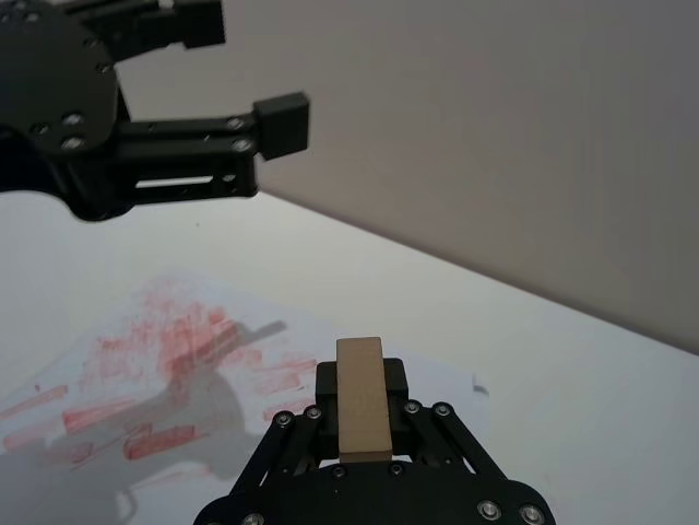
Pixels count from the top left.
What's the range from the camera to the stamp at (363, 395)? 145 millimetres.
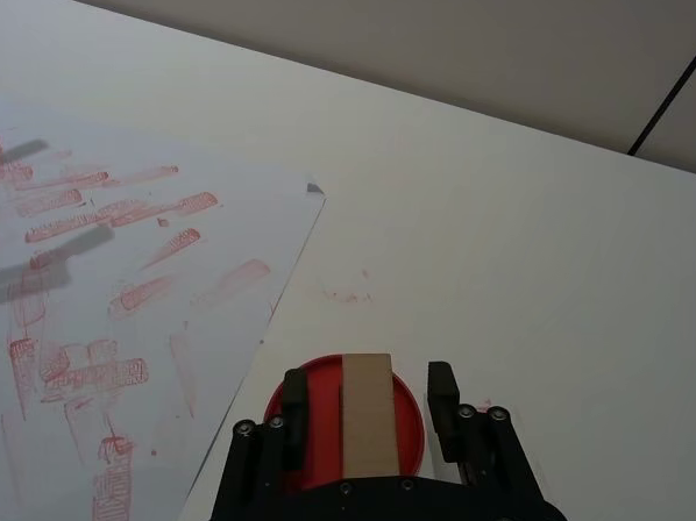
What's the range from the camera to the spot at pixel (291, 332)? 227 millimetres.
